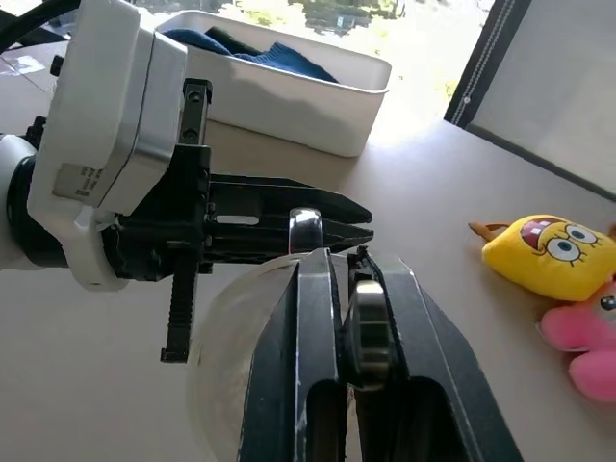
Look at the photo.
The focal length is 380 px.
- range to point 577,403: 278 mm
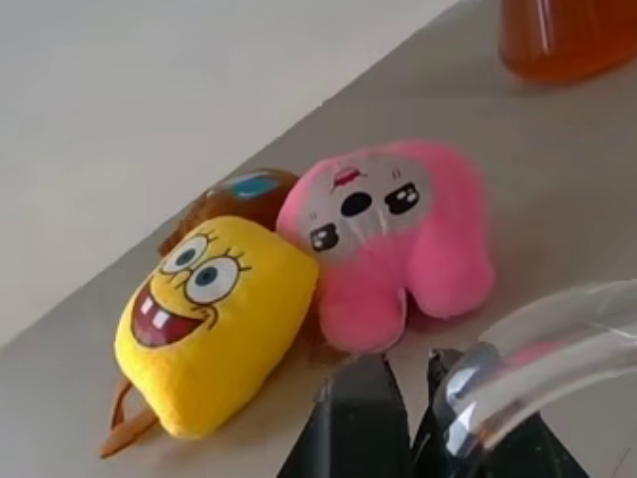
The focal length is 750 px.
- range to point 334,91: 729 mm
